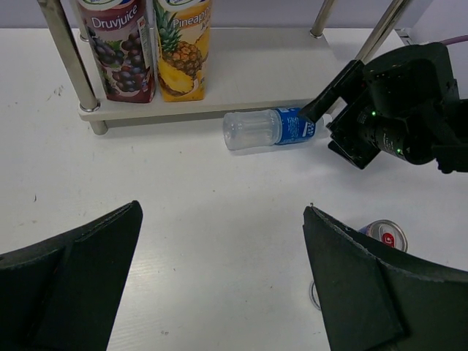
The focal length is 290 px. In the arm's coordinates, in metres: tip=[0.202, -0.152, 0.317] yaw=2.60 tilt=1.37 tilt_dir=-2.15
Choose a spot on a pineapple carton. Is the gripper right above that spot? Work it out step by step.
Pineapple carton: pixel (183, 20)
Where the gripper would land: (189, 285)
Offset right in the image: about -0.043 m
Offset up in the image: about 0.274 m
Image right, in the arm's axes = (cos(yaw), sin(yaw)) = (cos(2.60), sin(2.60)) = (-0.857, 0.516)
Image up, in the arm's axes = (-sin(yaw), cos(yaw)) = (-0.516, -0.857)
Move = offset right * image right + offset up * image up = -0.043 * (-0.857, 0.516) + 0.274 * (-0.516, -0.857) = (-0.105, -0.257) m
Goal = tip + move = (0.202, -0.152) + (-0.105, -0.257) = (0.097, -0.409) m
Length of the move = sqrt((-0.105)^2 + (-0.257)^2) = 0.278 m
Lined up (within 0.02 m)? 0.278 >= 0.02, so no
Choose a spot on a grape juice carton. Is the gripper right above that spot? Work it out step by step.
Grape juice carton: pixel (118, 25)
Where the gripper would land: (189, 285)
Offset right in the image: about -0.116 m
Offset up in the image: about 0.255 m
Image right, in the arm's axes = (cos(yaw), sin(yaw)) = (cos(2.60), sin(2.60)) = (-0.857, 0.516)
Image up, in the arm's axes = (-sin(yaw), cos(yaw)) = (-0.516, -0.857)
Move = offset right * image right + offset up * image up = -0.116 * (-0.857, 0.516) + 0.255 * (-0.516, -0.857) = (-0.032, -0.278) m
Goal = tip + move = (0.202, -0.152) + (-0.032, -0.278) = (0.170, -0.430) m
Length of the move = sqrt((-0.032)^2 + (-0.278)^2) = 0.280 m
Lined up (within 0.02 m)? 0.280 >= 0.02, so no
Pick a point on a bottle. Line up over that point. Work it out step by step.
Bottle: pixel (278, 126)
Where the gripper would land: (189, 285)
Offset right in the image: about 0.132 m
Offset up in the image: about 0.264 m
Image right, in the arm's axes = (cos(yaw), sin(yaw)) = (cos(2.60), sin(2.60)) = (-0.857, 0.516)
Image up, in the arm's axes = (-sin(yaw), cos(yaw)) = (-0.516, -0.857)
Move = offset right * image right + offset up * image up = 0.132 * (-0.857, 0.516) + 0.264 * (-0.516, -0.857) = (-0.249, -0.158) m
Goal = tip + move = (0.202, -0.152) + (-0.249, -0.158) = (-0.047, -0.310) m
Length of the move = sqrt((-0.249)^2 + (-0.158)^2) = 0.295 m
Lined up before moving (within 0.02 m)? 0.295 >= 0.02, so no
